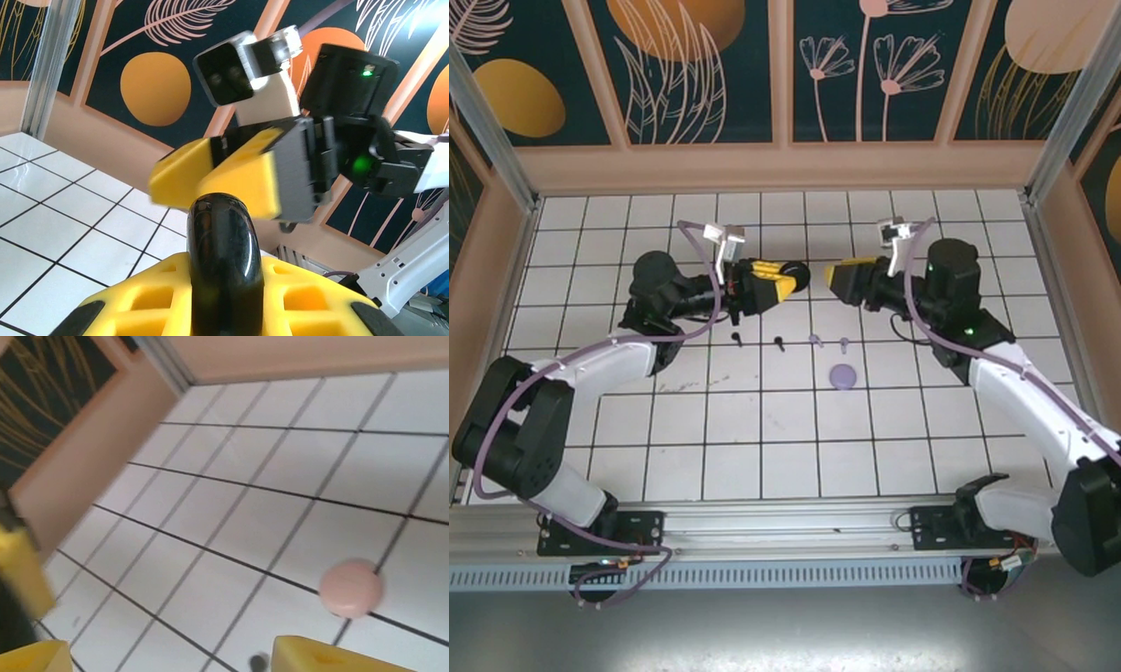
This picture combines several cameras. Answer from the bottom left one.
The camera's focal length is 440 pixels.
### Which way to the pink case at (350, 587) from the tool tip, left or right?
right

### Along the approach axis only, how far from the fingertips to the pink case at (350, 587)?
around 22.4 cm

